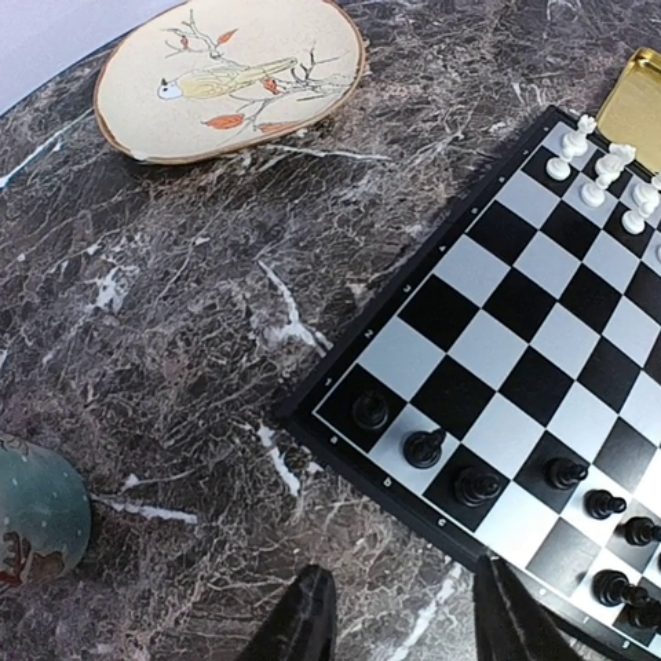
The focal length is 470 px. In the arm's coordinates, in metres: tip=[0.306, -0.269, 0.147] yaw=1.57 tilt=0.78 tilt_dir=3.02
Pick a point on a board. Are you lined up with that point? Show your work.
Board: at (536, 333)
Where the gripper would land if lowered vertically: (372, 538)
Error right in the image ≈ 0.085 m
Error up in the image ≈ 0.102 m
Image right, in the arm's axes = (cos(yaw), sin(yaw)) = (cos(1.57), sin(1.57)) = (0.001, 1.000)
Image up, in the arm's axes = (-sin(yaw), cos(yaw)) = (-1.000, 0.001)
Move = error right · image right + error up · image up = 0.085 · (0.001, 1.000) + 0.102 · (-1.000, 0.001) = (-0.102, 0.085) m
Goal = tip + move = (0.306, -0.269) + (-0.102, 0.085) = (0.204, -0.184) m
Length of the move = √((-0.102)² + 0.085²) = 0.133 m
Lined up (within 0.02 m)? 0.133 ≥ 0.02, so no
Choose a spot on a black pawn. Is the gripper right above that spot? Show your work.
Black pawn: at (601, 503)
Where the gripper would land if lowered vertically: (372, 538)
Error right in the image ≈ 0.109 m
Error up in the image ≈ 0.011 m
Image right, in the arm's axes = (cos(yaw), sin(yaw)) = (cos(1.57), sin(1.57)) = (0.001, 1.000)
Image up, in the arm's axes = (-sin(yaw), cos(yaw)) = (-1.000, 0.001)
Move = error right · image right + error up · image up = 0.109 · (0.001, 1.000) + 0.011 · (-1.000, 0.001) = (-0.011, 0.109) m
Goal = tip + move = (0.306, -0.269) + (-0.011, 0.109) = (0.295, -0.160) m
Length of the move = √((-0.011)² + 0.109²) = 0.110 m
Lined up (within 0.02 m)? 0.110 ≥ 0.02, so no
